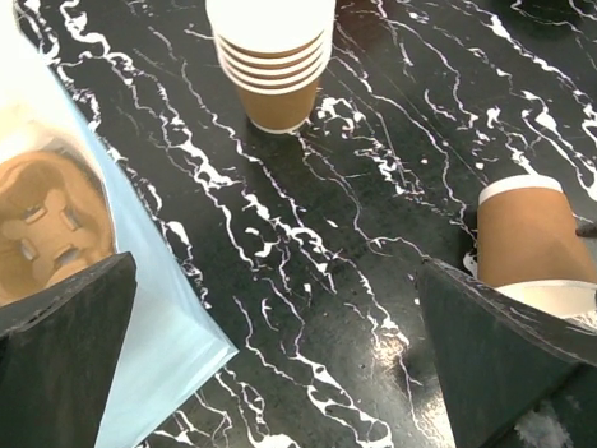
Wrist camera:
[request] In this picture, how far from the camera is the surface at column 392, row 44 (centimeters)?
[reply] 49.0 cm
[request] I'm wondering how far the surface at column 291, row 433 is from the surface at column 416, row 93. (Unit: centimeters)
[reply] 31.9 cm
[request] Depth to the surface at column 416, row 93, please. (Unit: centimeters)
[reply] 47.3 cm
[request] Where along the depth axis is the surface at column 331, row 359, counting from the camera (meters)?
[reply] 0.399 m
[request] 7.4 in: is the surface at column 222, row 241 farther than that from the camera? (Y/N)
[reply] Y
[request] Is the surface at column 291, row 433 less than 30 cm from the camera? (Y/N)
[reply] N
